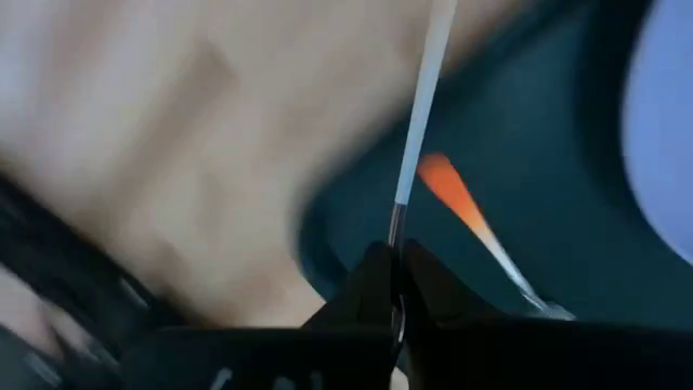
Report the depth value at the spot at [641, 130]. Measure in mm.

Approximately 170 mm

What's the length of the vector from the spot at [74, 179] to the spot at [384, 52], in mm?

Approximately 260 mm

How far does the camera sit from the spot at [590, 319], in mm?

Approximately 255 mm

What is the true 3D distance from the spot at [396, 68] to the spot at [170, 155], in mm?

Approximately 171 mm

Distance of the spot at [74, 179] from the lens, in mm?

Approximately 277 mm

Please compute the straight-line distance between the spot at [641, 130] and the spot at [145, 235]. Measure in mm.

Approximately 340 mm

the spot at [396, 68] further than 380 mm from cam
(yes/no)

No

